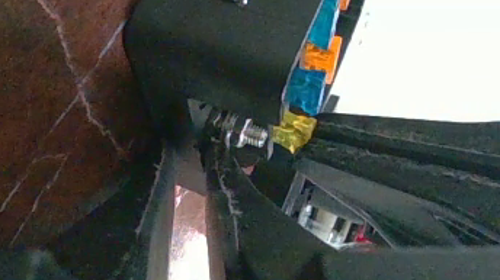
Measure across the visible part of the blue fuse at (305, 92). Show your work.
Actual size ≈ 1.2 cm
Edge pixels: (303, 111), (308, 69)
Size in the image = √((308 - 303)² + (111 - 69)²) = 42 px
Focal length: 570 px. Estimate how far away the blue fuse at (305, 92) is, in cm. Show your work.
Distance = focal length · actual size / size in the image = 570 · 1.2 / 42 = 16.3 cm
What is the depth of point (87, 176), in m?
0.114
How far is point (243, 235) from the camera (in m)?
0.085
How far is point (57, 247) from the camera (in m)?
0.080
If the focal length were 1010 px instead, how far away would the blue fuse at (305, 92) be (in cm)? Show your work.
Distance = focal length · actual size / size in the image = 1010 · 1.2 / 42 = 28.9 cm
